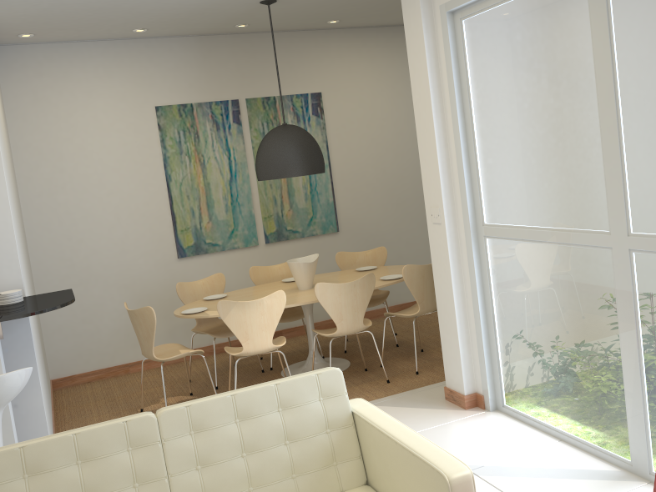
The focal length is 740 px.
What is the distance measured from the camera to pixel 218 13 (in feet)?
21.3

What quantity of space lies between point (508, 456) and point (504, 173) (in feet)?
5.46

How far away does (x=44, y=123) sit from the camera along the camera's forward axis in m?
6.91

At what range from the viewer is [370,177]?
26.6 ft

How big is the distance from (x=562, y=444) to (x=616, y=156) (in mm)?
1766

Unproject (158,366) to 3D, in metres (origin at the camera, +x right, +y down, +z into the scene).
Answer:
(-1.67, 1.18, 7.41)

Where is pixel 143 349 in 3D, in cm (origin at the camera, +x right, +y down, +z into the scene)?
(-143, 81, 586)

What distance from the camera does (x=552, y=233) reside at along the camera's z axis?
4095 mm

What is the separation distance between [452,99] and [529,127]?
0.74 metres

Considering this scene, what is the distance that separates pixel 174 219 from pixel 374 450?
481 cm

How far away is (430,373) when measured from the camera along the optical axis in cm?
600

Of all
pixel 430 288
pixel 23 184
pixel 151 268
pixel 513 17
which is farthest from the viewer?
pixel 151 268

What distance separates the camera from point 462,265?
4.97 metres

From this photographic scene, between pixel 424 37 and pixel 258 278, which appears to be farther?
pixel 258 278

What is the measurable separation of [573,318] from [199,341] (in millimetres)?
4424

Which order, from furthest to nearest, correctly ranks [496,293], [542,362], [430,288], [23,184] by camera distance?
[23,184]
[430,288]
[496,293]
[542,362]

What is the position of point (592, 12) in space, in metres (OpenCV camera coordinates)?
(1.29, -1.14, 3.51)

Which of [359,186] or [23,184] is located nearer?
[23,184]

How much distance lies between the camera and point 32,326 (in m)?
5.01

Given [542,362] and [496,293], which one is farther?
[496,293]

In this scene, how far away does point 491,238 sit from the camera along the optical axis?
470cm

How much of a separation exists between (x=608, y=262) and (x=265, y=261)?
4.53 m

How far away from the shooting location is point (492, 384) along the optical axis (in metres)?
4.94
